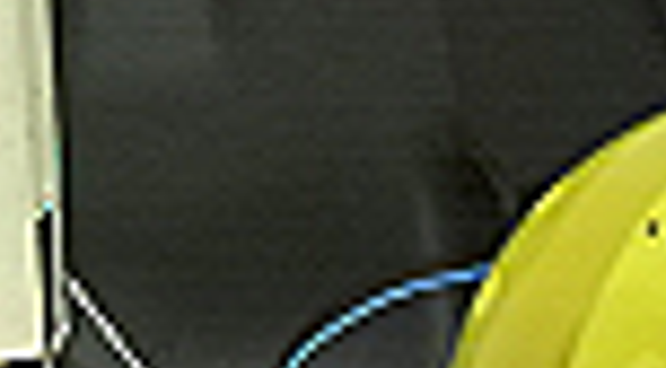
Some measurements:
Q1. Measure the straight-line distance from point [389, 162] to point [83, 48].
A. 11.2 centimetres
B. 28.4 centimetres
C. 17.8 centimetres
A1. C.

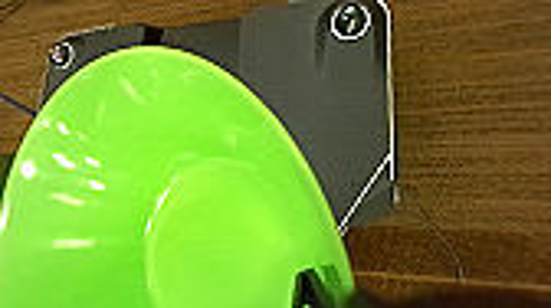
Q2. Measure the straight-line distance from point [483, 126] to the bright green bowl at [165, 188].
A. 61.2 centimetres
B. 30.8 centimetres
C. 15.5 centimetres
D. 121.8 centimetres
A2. A.

